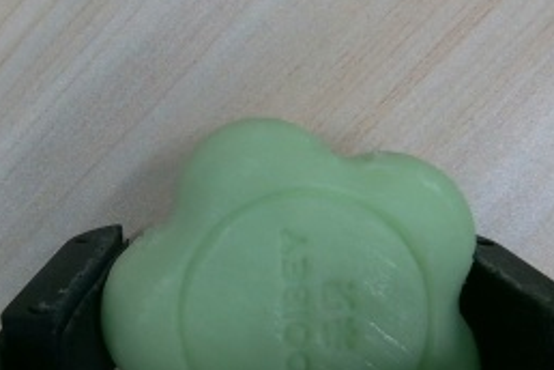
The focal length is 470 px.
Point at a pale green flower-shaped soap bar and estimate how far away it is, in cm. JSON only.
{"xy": [284, 323], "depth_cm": 6.4}
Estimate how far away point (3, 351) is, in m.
0.07
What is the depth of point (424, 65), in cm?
10.5
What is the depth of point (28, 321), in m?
0.06
